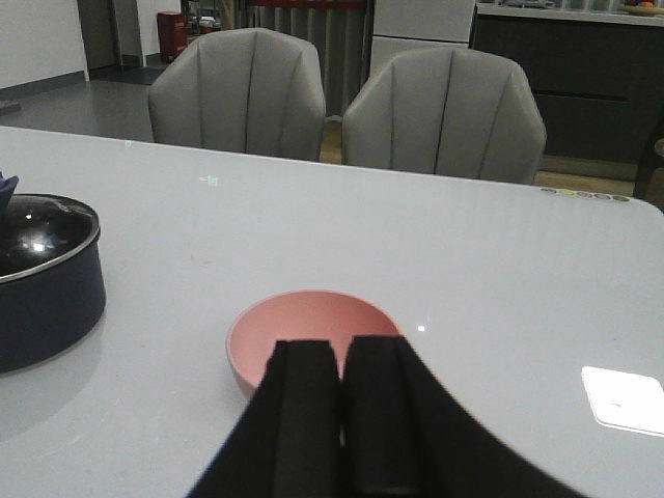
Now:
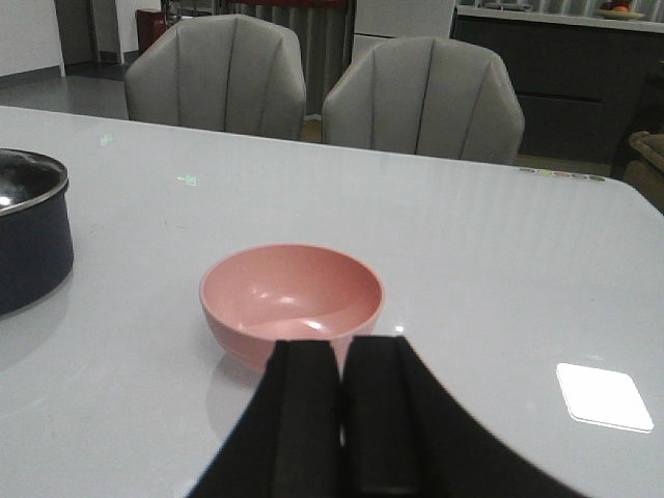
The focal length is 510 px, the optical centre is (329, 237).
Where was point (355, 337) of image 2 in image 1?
on the gripper
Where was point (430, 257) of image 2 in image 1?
[448, 292]
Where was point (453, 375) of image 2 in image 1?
hidden
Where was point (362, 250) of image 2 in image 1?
[381, 285]
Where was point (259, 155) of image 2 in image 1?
[280, 179]
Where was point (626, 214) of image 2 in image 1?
[647, 239]
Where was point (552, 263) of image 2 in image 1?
[571, 297]
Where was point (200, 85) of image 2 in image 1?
[222, 100]
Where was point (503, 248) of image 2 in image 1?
[522, 281]
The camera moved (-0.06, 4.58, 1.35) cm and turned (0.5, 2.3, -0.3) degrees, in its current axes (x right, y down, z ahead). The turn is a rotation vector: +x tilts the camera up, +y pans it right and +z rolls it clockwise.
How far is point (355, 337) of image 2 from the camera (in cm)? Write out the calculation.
Match in image 1: it moves with the camera, so can't triangulate
Depth: about 11.4 cm
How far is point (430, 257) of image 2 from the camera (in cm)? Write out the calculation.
Match in image 1: (448, 292)
Lens distortion: small
With the camera's turn undone = (448, 292) rotated by (-0.5, -2.3, 0.3) degrees = (426, 297)
Disparity in y = 297 - 257 = 40 px
Pixels from centre = 297 - 237 = 60 px
Depth = (focal length * move down - pixels from centre * move ahead) / disparity = (510 * 4.58 - 60 * 1.35) / 40 = (2335.8 - 81) / 40 = 2254.8 / 40 = 56.4 cm
